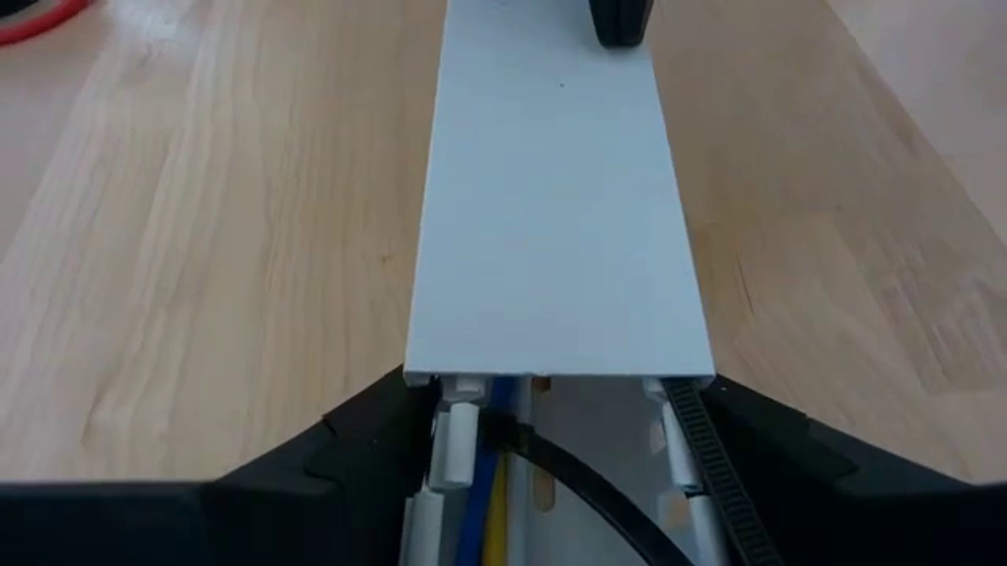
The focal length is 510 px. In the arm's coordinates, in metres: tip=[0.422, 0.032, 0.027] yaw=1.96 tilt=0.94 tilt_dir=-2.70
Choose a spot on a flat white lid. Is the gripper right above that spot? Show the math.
Flat white lid: pixel (549, 205)
Where the gripper would land: (554, 376)
Error right in the picture ~ 0.000 m
Error up in the picture ~ 0.024 m
Picture right, in the arm's axes = (cos(yaw), sin(yaw)) = (cos(1.96), sin(1.96)) = (-0.379, 0.925)
Picture up, in the arm's axes = (-sin(yaw), cos(yaw)) = (-0.925, -0.379)
Move = error right * picture right + error up * picture up = 0.000 * (-0.379, 0.925) + 0.024 * (-0.925, -0.379) = (-0.022, -0.009) m
Target = tip + move = (0.422, 0.032) + (-0.022, -0.009) = (0.400, 0.023) m
Length of the move = sqrt((-0.022)**2 + (-0.009)**2) = 0.024 m
Lined up (within 0.02 m)? 0.024 >= 0.02, so no
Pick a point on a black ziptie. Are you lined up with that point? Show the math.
Black ziptie: pixel (590, 481)
Where the gripper would land: (554, 376)
Error right in the picture ~ 0.007 m
Error up in the picture ~ -0.021 m
Picture right, in the arm's axes = (cos(yaw), sin(yaw)) = (cos(1.96), sin(1.96)) = (-0.379, 0.925)
Picture up, in the arm's axes = (-sin(yaw), cos(yaw)) = (-0.925, -0.379)
Move = error right * picture right + error up * picture up = 0.007 * (-0.379, 0.925) + (-0.021) * (-0.925, -0.379) = (0.017, 0.014) m
Target = tip + move = (0.422, 0.032) + (0.017, 0.014) = (0.439, 0.046) m
Length of the move = sqrt(0.017**2 + 0.014**2) = 0.022 m
Lined up (within 0.02 m)? 0.022 >= 0.02, so no
